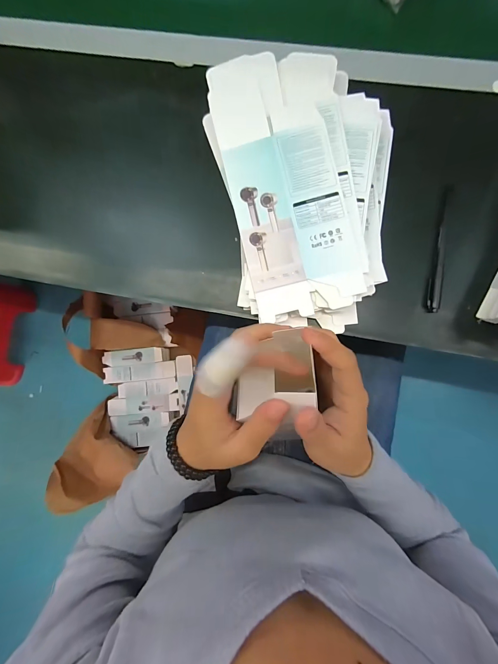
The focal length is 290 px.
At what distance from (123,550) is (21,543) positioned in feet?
5.502

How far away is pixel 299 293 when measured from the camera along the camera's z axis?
30.9cm

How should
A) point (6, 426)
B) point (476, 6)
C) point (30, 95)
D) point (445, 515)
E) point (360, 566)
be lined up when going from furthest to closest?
point (6, 426) > point (476, 6) > point (30, 95) > point (445, 515) > point (360, 566)

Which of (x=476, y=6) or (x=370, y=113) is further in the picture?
(x=476, y=6)

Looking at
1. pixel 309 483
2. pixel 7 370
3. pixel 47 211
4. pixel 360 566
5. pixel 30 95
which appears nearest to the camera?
pixel 360 566

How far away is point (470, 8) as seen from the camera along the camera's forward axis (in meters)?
0.750

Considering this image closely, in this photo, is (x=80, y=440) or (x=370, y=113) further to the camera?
(x=80, y=440)

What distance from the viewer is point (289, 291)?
31.1 centimetres

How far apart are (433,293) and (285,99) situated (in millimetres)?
271

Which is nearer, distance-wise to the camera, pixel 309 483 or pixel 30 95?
pixel 309 483

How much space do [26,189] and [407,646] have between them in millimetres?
686

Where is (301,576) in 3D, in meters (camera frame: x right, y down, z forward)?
(0.038, 0.174, 0.205)

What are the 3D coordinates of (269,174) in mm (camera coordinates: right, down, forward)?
(23, -171, 314)

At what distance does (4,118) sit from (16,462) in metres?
1.616

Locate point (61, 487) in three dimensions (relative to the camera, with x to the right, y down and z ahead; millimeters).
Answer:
(-621, 515, 957)

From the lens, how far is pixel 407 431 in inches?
78.96

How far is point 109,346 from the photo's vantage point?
1.072 metres

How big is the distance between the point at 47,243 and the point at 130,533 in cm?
50.1

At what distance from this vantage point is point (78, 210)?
0.556 m

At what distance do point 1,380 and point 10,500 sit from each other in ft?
2.560

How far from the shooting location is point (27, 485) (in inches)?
57.32

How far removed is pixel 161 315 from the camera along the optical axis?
3.560 feet

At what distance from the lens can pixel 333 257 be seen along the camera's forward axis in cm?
30.7
